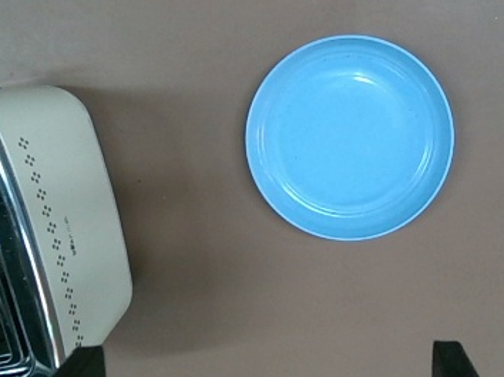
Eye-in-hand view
Any idea how wide the plate at 349,123 is? Tell me briefly. Answer: 200mm
Tell me the distance between the camera and the plate at 349,123. Answer in a sentence. Answer: It's about 541mm away.
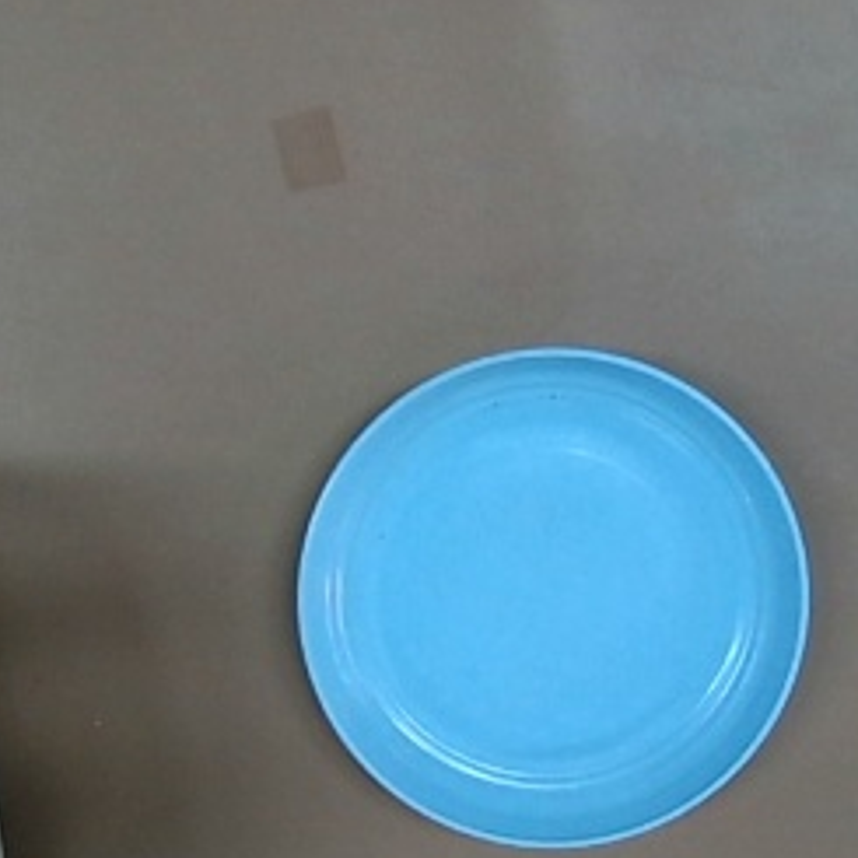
Tell me the distance between the camera and the plate at 555,555. Answer in a sentence. Answer: It's about 545mm away.
